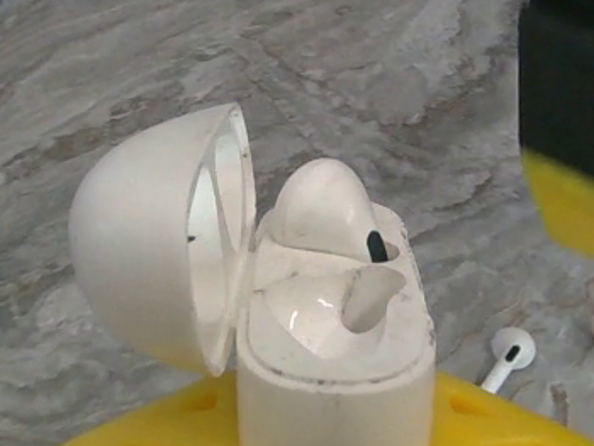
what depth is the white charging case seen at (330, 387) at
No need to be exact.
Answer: 0.06 meters.
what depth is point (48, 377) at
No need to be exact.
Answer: 0.28 meters.
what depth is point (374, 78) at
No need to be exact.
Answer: 0.41 meters.
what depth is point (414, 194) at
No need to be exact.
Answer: 0.33 meters.
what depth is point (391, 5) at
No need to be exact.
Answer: 0.48 meters.
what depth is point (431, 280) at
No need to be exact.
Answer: 0.29 meters.
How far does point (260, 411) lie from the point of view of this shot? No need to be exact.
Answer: 0.06 meters.
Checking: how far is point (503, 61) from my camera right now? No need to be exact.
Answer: 0.41 meters.
